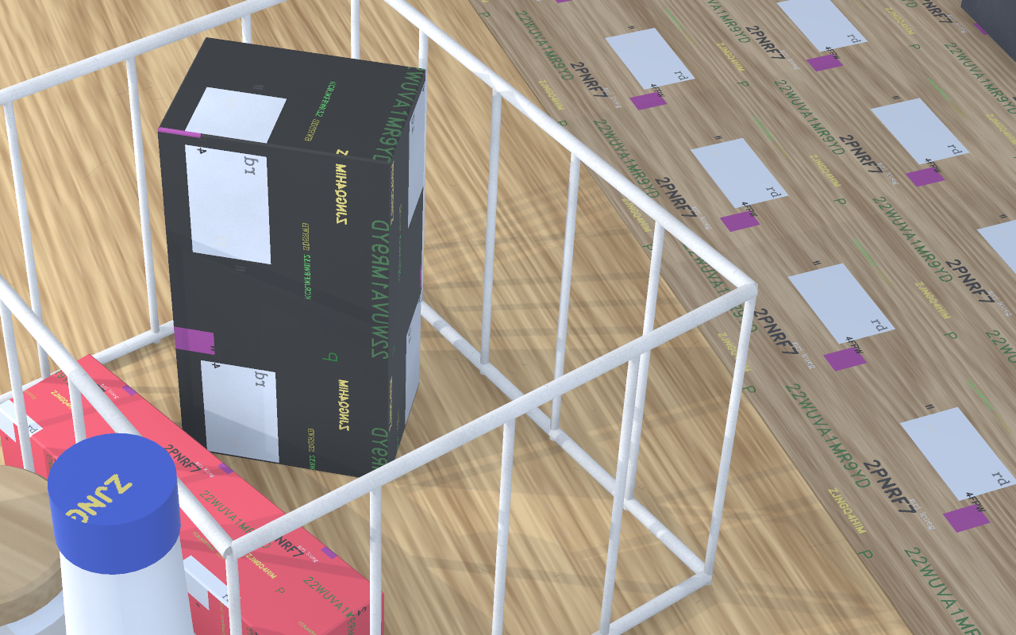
the box located at 295,253 compared to the point at 38,55, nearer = The box located at 295,253
3D dist the box located at 295,253 to the point at 632,617 = 8 inches
depth at the point at 393,382 = 35 inches
camera range to the point at 356,246 = 33 inches
camera range to the point at 632,617 = 34 inches
closer one (the point at 18,533, the point at 1006,259) = The point at 18,533
